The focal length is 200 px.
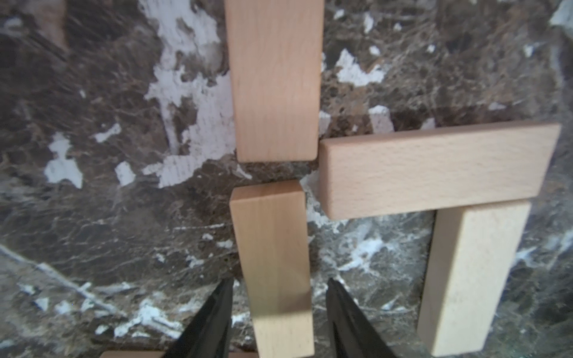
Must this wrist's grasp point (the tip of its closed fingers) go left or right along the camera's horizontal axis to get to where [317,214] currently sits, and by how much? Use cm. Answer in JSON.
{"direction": "right", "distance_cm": 1.7}

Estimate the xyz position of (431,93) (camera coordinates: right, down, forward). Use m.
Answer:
(0.062, -0.032, 0.081)

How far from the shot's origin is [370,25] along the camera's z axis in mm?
73

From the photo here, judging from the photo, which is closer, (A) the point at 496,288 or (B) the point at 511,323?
(A) the point at 496,288

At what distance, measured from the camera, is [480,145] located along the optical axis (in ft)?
0.242

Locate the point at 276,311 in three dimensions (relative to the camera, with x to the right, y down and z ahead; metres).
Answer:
(-0.002, 0.058, 0.093)

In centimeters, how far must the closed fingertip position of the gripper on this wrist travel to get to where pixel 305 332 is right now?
2.4

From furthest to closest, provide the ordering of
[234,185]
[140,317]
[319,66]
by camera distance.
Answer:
[140,317] > [234,185] > [319,66]

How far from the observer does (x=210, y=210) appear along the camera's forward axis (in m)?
0.091

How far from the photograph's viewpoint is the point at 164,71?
7.3 cm

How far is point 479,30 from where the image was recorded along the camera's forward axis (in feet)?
0.246

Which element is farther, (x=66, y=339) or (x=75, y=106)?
(x=66, y=339)

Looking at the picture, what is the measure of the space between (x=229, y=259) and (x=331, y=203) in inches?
2.28

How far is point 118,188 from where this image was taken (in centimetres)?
8.6

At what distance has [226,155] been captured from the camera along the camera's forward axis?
84 millimetres

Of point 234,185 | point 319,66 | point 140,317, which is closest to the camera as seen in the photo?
point 319,66

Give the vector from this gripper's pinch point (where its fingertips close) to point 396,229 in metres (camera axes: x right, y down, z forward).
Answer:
(0.058, -0.026, 0.005)

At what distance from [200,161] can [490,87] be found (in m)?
0.122

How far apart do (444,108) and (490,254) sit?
6.5 cm

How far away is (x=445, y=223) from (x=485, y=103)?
5.0 centimetres

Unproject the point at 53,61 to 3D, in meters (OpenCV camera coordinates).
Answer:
(-0.080, -0.039, 0.071)

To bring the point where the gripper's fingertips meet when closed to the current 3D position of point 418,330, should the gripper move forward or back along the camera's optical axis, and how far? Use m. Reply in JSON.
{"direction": "forward", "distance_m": 0.027}

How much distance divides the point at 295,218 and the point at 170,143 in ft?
0.189

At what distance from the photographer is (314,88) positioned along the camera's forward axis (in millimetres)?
65

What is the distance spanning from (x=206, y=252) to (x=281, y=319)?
4.7 centimetres

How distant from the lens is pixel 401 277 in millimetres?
110
